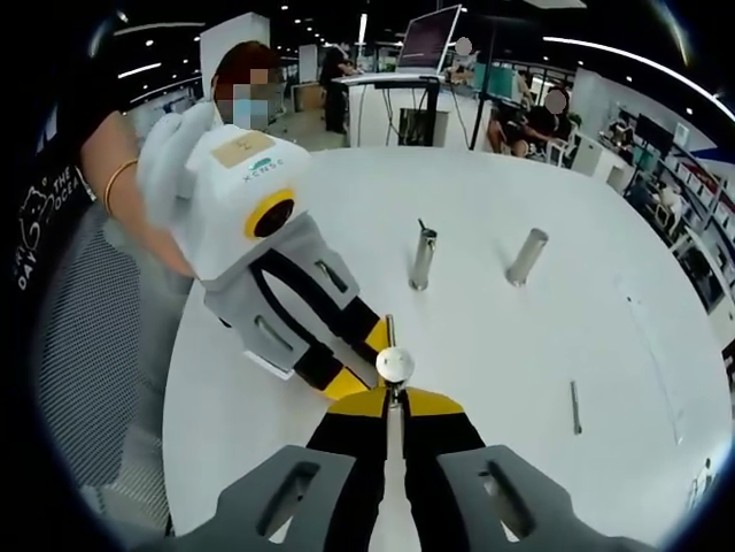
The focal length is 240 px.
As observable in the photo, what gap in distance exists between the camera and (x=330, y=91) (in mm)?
2527

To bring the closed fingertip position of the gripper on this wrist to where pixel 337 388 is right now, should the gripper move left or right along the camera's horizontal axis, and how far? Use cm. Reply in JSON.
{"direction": "left", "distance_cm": 3.1}

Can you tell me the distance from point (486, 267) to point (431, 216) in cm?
10.4

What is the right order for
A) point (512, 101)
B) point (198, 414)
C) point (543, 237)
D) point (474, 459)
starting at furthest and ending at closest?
point (512, 101)
point (543, 237)
point (198, 414)
point (474, 459)

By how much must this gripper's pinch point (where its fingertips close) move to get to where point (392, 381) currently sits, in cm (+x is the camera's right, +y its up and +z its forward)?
(0.1, 1.1, -0.8)

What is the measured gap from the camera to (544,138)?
1.55 metres

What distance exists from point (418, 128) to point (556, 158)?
4.470ft

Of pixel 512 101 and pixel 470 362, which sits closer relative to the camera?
pixel 470 362

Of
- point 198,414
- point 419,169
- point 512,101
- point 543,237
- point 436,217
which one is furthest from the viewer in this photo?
point 512,101

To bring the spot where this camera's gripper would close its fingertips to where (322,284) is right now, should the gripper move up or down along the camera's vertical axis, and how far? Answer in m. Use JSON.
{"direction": "up", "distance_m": 0.060}

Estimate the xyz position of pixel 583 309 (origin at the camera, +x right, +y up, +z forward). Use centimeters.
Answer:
(23.9, -3.4, 21.6)

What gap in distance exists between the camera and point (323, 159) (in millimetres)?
443

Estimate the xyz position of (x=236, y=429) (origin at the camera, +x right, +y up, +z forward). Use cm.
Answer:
(-11.3, -11.3, 13.5)

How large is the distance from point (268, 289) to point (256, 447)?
4.72 inches

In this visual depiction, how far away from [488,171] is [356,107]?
167.3 cm

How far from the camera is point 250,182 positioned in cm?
7.1

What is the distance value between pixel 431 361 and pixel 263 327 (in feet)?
0.42

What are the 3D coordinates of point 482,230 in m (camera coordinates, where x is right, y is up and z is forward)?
(0.131, 0.067, 0.299)

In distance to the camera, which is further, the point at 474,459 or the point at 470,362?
the point at 470,362

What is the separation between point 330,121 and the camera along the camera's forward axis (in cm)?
290.9

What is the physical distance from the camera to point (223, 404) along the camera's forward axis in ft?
0.48

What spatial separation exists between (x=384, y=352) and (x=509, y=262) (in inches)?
8.21

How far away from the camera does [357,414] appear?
8.2 cm

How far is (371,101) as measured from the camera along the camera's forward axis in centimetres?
154.7

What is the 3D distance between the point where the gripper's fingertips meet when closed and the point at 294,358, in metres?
0.06

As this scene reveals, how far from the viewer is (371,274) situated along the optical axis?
0.24 meters

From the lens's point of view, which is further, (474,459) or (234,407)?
(234,407)
